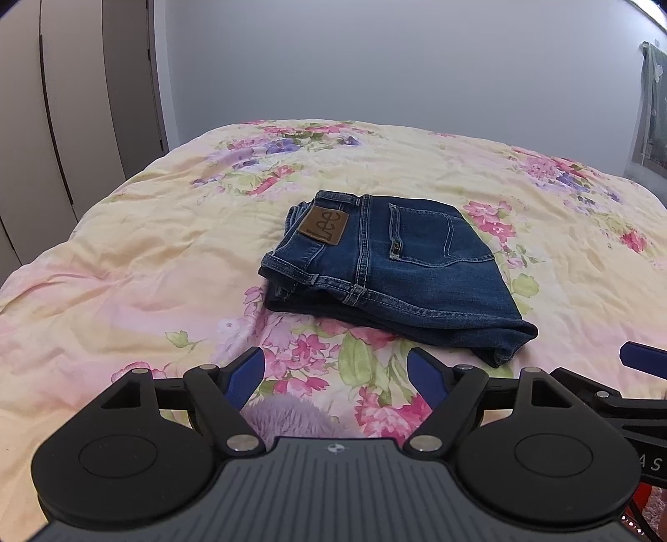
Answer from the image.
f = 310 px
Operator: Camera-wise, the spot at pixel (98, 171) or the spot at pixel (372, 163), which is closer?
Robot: spot at pixel (372, 163)
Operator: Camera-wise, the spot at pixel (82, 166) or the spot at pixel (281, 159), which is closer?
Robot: spot at pixel (281, 159)
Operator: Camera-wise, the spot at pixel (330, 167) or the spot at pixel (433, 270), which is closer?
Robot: spot at pixel (433, 270)
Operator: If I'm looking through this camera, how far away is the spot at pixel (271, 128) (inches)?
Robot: 34.7
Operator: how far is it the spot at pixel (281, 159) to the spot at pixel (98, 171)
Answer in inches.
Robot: 56.1
